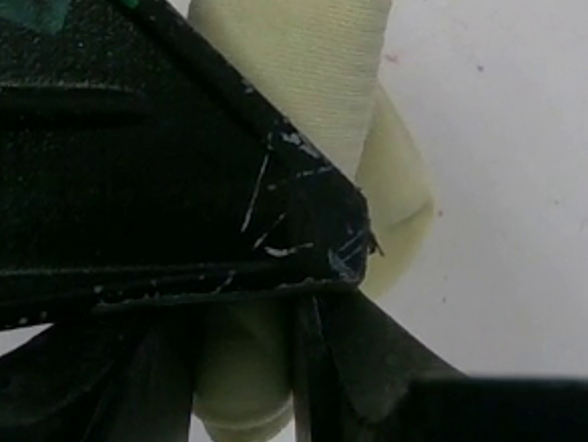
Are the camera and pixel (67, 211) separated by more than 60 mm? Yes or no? Yes.
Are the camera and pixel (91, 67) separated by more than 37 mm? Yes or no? Yes.
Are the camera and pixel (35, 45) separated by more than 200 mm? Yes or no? No.
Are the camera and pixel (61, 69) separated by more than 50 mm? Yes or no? Yes.
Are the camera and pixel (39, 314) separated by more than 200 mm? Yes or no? No.
